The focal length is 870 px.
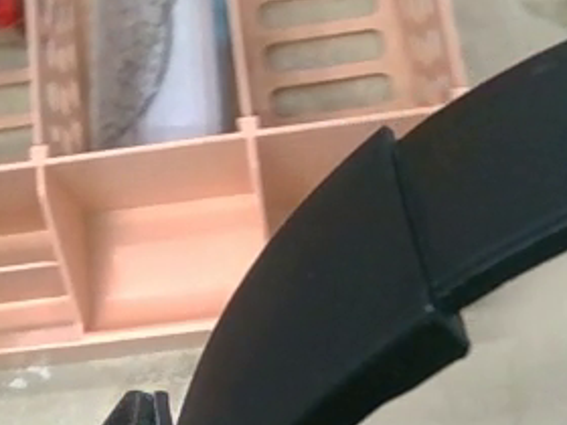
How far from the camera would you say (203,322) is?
1.163ft

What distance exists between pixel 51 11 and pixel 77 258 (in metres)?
0.111

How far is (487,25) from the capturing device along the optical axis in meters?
0.436

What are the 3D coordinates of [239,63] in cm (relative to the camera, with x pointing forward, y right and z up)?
(33.4, -1.7, 5.6)

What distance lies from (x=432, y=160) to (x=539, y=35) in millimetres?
389

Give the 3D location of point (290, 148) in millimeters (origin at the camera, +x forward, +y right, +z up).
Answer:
(341, 2, 24)

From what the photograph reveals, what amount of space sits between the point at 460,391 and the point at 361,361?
1.103 feet

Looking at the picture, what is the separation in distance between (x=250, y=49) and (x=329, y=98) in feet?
0.148

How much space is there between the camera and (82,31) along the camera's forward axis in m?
0.435

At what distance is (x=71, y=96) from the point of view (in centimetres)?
40.5

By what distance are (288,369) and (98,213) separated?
1.059 feet

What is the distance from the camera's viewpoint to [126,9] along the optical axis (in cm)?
41.8

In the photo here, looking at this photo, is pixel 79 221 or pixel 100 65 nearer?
pixel 79 221

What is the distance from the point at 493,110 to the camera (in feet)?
0.233

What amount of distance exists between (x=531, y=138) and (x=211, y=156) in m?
0.279

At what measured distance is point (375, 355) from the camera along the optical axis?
61 mm

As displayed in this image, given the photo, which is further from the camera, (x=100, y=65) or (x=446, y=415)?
(x=100, y=65)

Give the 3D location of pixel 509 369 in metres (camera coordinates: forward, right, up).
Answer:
(0.386, 0.099, -0.069)

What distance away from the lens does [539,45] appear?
0.433m

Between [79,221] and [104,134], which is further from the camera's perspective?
[104,134]

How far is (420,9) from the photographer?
0.383 m
